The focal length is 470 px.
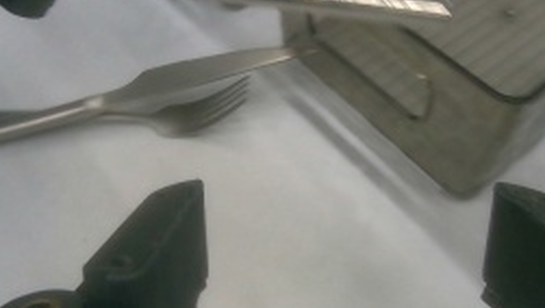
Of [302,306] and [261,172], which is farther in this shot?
[261,172]

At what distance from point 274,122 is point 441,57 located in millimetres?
108

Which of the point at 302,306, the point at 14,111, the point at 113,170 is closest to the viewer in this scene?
the point at 302,306

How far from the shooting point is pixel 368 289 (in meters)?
0.21

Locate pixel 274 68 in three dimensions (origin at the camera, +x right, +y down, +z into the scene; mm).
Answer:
(2, -51, 289)

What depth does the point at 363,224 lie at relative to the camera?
0.739 feet

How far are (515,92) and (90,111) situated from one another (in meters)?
0.24

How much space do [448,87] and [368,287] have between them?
93 mm

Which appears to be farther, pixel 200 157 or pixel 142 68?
pixel 142 68

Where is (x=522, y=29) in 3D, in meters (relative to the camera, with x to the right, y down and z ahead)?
(0.156, -0.078, 0.289)

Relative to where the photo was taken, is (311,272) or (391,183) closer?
(311,272)

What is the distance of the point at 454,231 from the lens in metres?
0.22

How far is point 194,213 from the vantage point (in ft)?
0.30

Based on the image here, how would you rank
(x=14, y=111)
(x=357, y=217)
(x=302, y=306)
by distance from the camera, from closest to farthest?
(x=302, y=306) → (x=357, y=217) → (x=14, y=111)

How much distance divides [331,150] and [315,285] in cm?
7.5

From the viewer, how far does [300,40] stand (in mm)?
270

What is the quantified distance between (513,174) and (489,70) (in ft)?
0.23

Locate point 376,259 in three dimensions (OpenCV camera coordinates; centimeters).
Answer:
(4.9, 4.9, 21.5)

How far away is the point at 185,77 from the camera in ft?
0.87

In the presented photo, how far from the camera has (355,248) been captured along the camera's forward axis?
0.716 ft

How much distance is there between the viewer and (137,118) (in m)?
0.27

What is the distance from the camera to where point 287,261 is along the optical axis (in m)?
0.22

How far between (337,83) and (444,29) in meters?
0.09
